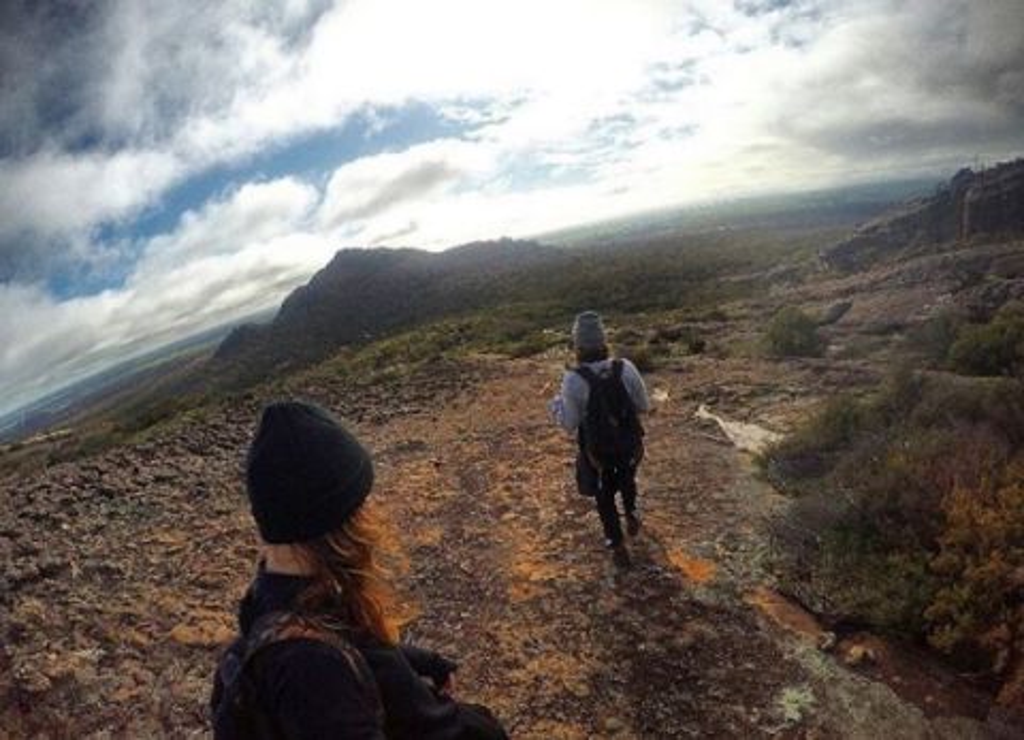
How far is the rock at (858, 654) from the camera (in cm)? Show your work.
Endpoints: (844, 656), (877, 656)
Physical size ≈ 21.7 cm
Apparent size = 877 − 844 = 33 px
Focal length ≈ 750 px
Distance = focal length × physical size ÷ apparent size = 750 × 21.7 ÷ 33 = 493.2 cm
